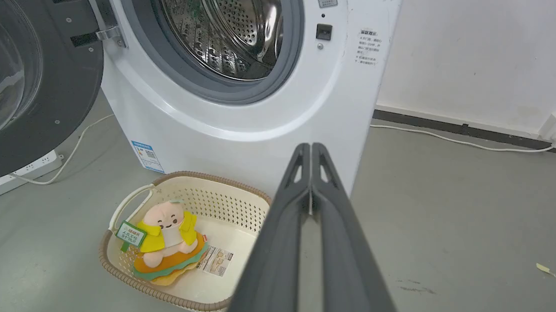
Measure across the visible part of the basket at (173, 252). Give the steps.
Real size ≈ 25.0 cm
Opposite edges: (154, 297), (206, 174)
Size in pixels = √((206 - 154)² + (297 - 174)²) = 134 px
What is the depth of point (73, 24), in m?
0.399
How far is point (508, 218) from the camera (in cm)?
66.9
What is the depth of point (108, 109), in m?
1.019
